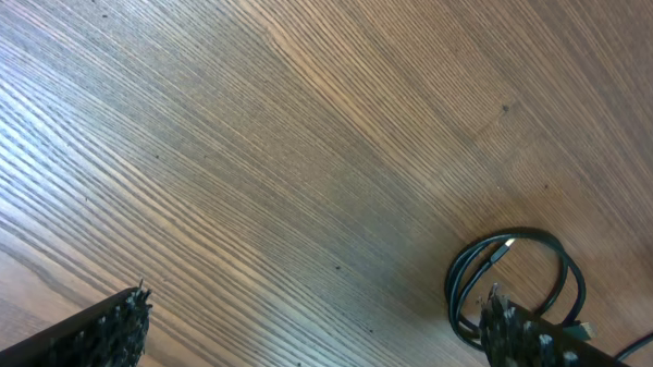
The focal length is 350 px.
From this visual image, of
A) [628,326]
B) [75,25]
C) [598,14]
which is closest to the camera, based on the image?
[75,25]

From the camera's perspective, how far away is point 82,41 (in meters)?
0.208

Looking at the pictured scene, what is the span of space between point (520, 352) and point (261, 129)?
0.202 m

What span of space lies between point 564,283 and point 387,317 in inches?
6.98

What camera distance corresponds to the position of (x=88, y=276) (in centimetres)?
26.2

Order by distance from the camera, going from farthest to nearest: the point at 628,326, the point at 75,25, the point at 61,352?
the point at 628,326 → the point at 75,25 → the point at 61,352

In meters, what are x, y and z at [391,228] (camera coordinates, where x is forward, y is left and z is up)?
(0.289, -0.053, -0.036)

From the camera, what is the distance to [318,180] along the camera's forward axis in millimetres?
264

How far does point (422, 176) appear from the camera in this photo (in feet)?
0.908

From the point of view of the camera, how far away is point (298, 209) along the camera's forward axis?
0.270 metres

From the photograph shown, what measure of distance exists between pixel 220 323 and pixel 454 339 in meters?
0.224

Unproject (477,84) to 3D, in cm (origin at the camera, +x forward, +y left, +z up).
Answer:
(25.8, -10.9, 7.2)

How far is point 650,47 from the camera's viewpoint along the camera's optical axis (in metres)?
0.270

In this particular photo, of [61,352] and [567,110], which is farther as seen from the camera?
[567,110]

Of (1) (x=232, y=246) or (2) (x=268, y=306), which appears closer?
(1) (x=232, y=246)

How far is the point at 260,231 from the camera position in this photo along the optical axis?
27.1cm

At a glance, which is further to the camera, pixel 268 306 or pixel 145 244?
pixel 268 306

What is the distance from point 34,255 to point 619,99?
46.2 cm

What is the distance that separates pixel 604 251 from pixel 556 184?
10.0 cm

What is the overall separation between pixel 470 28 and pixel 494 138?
0.084m

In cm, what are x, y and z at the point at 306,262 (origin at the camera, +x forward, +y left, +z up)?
(28.7, 1.7, -6.5)

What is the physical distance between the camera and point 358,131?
0.839 feet

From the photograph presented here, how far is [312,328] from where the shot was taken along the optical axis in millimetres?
313
